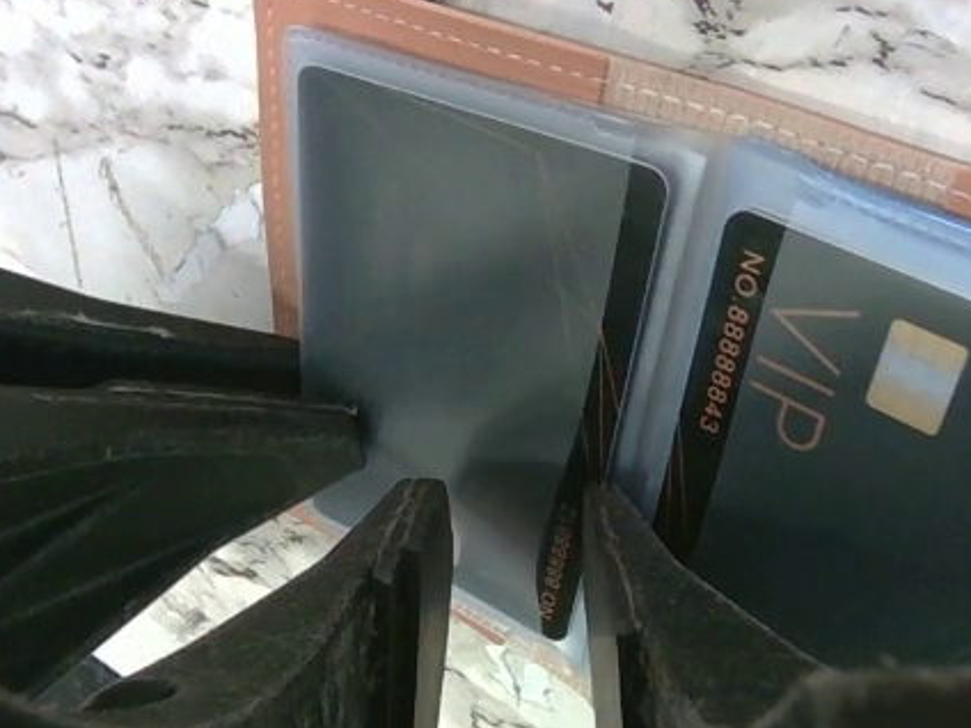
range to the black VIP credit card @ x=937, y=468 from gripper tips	6.2 centimeters
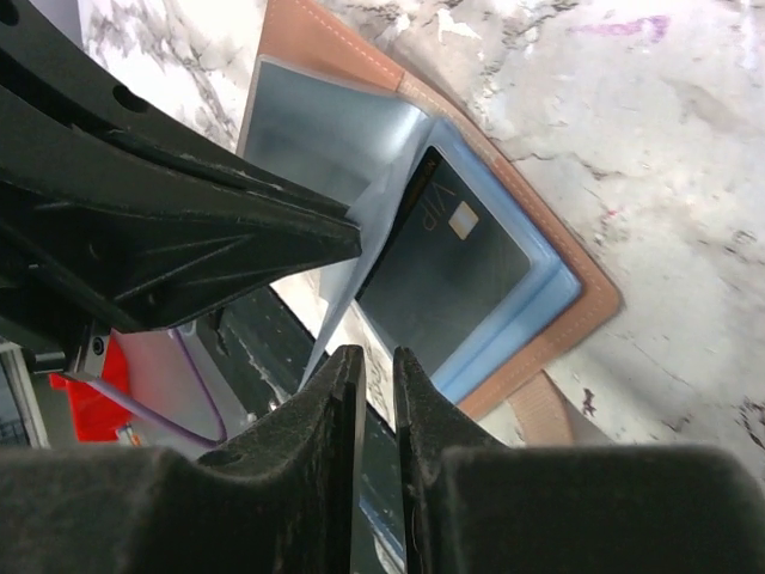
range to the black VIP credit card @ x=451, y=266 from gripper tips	5.0 centimeters
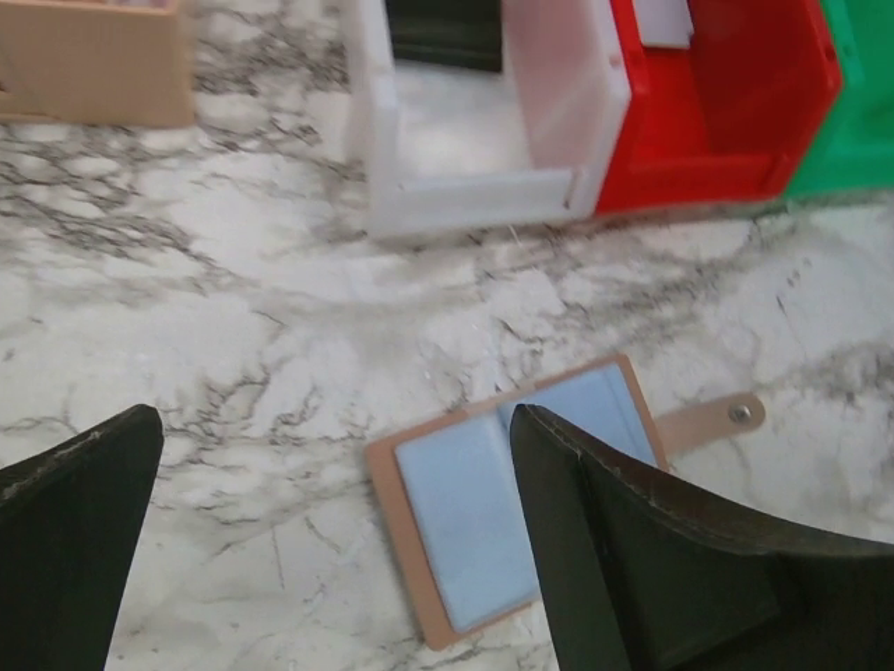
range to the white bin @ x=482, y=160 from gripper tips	23.8 centimeters
